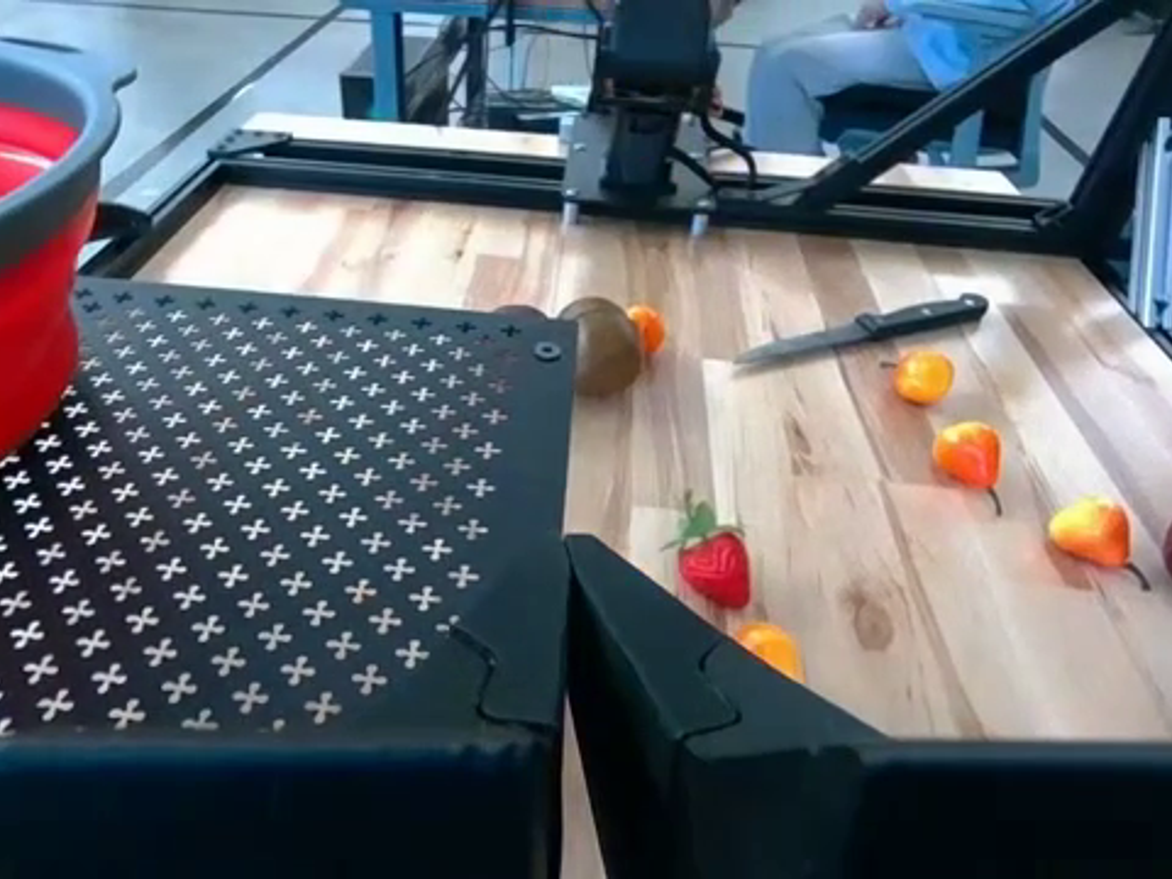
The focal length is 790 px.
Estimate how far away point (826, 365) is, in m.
0.52
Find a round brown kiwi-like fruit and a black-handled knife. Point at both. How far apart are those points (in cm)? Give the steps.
Round brown kiwi-like fruit: at (611, 357), depth ≈ 46.9 cm
Black-handled knife: at (936, 316), depth ≈ 55.7 cm
Difference across the image ≈ 24.7 cm
Depth difference = 55.7 - 46.9 = 8.8 cm
Total distance = √(difference across the image² + depth difference²) = √(24.7² + 8.8²) = 26.2 cm
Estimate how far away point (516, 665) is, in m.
0.07
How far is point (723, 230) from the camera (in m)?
0.67
